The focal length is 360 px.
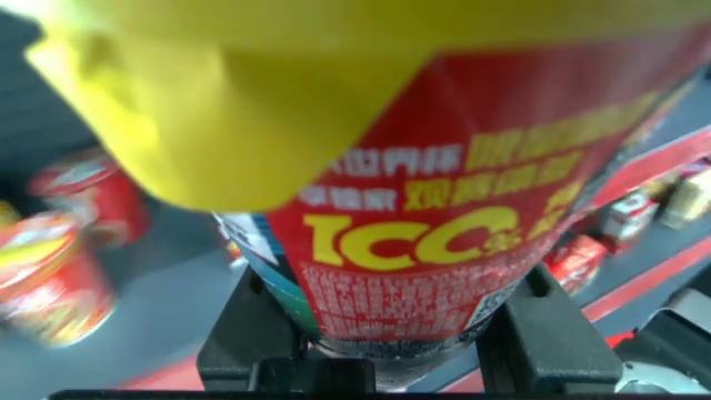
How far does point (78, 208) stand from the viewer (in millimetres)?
412

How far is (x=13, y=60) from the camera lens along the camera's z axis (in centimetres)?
39.6

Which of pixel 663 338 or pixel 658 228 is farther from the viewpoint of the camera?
pixel 658 228

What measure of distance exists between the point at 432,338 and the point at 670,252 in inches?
47.66

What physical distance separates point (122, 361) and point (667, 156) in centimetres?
78.2

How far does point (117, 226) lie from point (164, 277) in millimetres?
96

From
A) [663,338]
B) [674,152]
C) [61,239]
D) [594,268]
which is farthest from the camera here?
[594,268]

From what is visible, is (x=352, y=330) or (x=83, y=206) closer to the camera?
(x=352, y=330)

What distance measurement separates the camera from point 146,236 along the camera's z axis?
0.471 metres

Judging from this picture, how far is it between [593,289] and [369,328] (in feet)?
3.300

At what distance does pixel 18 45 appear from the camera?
39.0 centimetres

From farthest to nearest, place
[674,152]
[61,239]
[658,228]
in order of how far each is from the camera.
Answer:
1. [658,228]
2. [674,152]
3. [61,239]

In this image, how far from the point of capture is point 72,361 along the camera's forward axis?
0.343m

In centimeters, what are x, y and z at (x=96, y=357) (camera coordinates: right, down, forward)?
(-25.4, 14.7, 34.5)

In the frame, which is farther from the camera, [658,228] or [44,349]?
[658,228]

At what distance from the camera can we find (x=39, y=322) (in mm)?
336

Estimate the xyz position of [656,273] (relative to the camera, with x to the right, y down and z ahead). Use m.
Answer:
(0.765, 0.182, 0.945)

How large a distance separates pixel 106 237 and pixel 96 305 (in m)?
0.120

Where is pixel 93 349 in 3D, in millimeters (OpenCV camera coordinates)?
(-261, 143, 352)

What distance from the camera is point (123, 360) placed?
34.0cm

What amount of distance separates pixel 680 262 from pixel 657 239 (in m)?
0.078

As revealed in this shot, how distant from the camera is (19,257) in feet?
1.011

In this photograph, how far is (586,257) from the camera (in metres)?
0.770
